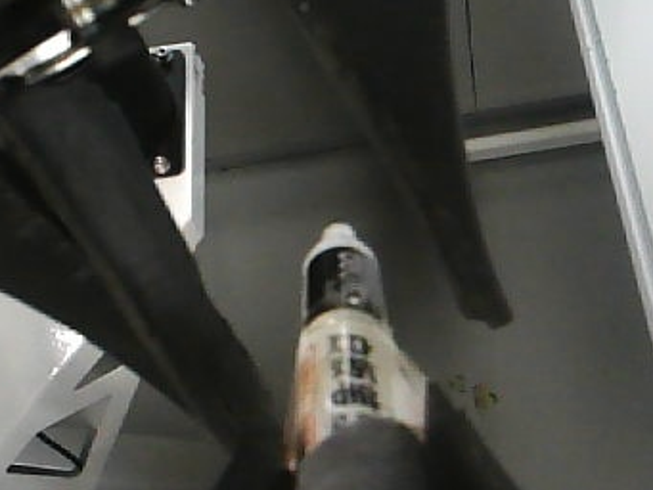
<question>Range to the surface at (x=640, y=35)? Roughly is fine.</question>
<answer>about 54 cm</answer>
<question>I want to know how far the surface at (x=123, y=211) is from the camera. Roughly is fine.</question>
<answer>about 17 cm</answer>
<question>Could you check if the surface at (x=37, y=41) is closer to the camera than 6 cm? True or false?</question>
<answer>false</answer>
<question>Depth of the surface at (x=581, y=364) from the viewer? Roughly is fine.</question>
<answer>about 117 cm</answer>
